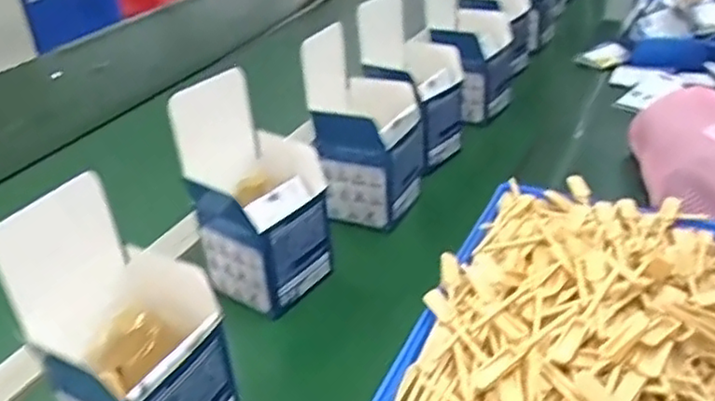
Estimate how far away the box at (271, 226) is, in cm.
55.9
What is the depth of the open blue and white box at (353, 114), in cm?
65.7
